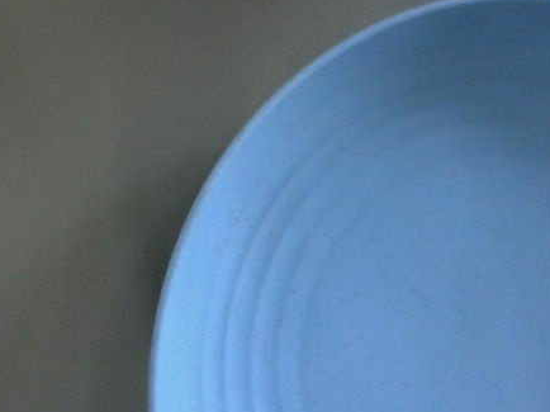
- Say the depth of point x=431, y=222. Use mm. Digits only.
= 201
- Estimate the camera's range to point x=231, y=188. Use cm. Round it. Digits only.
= 17
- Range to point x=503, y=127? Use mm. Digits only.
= 204
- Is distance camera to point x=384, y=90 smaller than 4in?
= Nope
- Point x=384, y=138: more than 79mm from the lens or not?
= Yep
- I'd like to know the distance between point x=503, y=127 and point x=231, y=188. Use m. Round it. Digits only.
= 0.10
